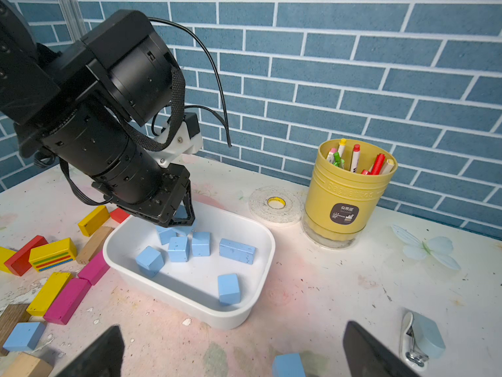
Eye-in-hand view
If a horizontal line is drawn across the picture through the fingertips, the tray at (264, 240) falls above it.
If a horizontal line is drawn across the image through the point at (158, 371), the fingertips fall above it.
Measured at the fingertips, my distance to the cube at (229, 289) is 9.4 inches.
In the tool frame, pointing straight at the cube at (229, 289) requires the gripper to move down.
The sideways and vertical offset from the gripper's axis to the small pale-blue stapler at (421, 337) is 9.2 inches right and 6.5 inches down.
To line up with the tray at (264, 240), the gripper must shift right.
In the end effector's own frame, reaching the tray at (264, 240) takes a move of 2.3 inches right, 5.0 inches down and 9.8 inches forward.
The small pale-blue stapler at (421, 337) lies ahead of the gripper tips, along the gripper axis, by 4.5 inches.
